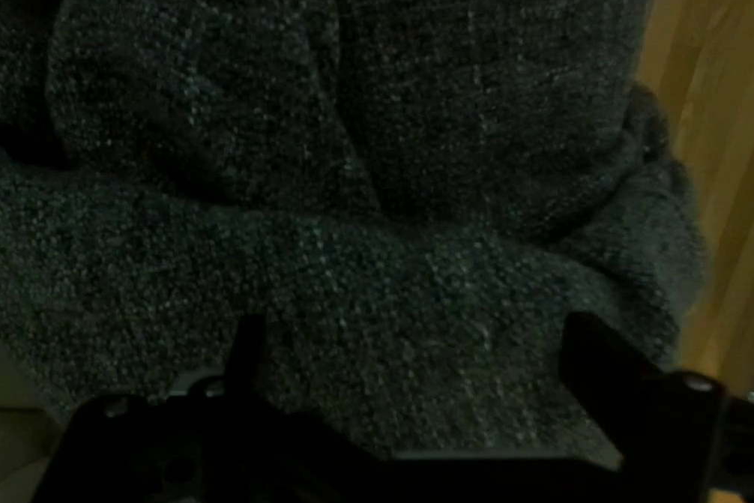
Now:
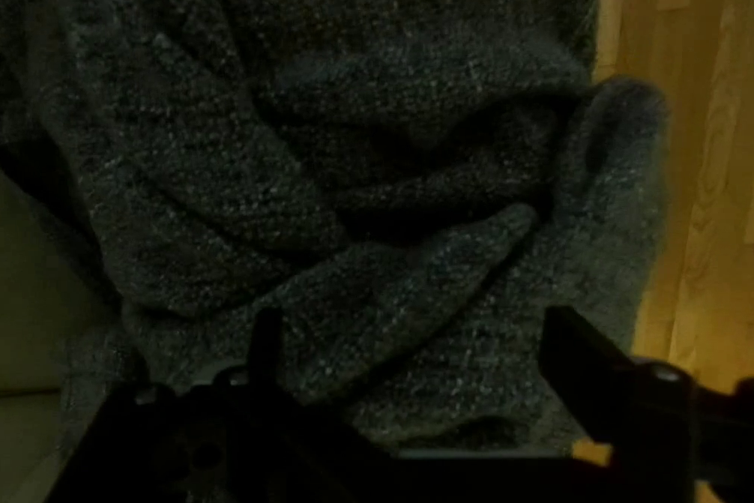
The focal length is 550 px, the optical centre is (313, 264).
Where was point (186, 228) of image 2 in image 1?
hidden
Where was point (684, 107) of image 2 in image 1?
hidden
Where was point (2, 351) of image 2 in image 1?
out of view
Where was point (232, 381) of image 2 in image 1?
on the gripper
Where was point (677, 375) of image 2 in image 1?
on the gripper
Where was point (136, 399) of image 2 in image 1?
on the gripper
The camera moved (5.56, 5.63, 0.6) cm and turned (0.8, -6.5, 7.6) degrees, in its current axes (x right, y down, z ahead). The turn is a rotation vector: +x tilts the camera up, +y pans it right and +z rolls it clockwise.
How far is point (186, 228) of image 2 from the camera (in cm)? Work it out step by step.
In image 1: hidden, so can't triangulate
Depth by eye ≈ 21.1 cm
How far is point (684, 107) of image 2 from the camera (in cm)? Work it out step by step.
In image 1: hidden, so can't triangulate
Depth by eye ≈ 93.2 cm
